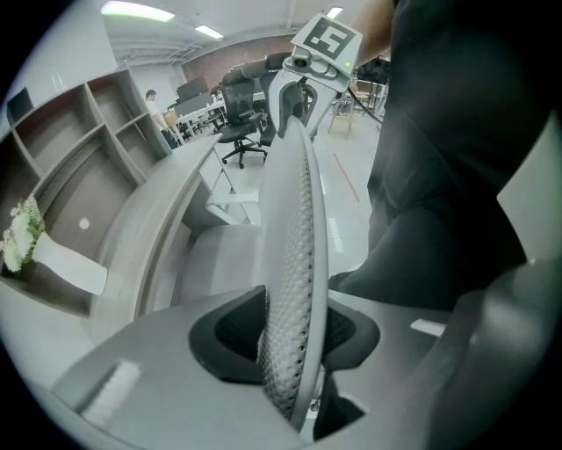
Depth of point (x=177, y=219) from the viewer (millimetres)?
376
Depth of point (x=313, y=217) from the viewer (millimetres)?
94
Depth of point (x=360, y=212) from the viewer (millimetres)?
1095
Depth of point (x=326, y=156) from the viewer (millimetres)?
1630
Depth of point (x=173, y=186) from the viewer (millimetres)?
368
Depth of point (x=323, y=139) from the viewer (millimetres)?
1925
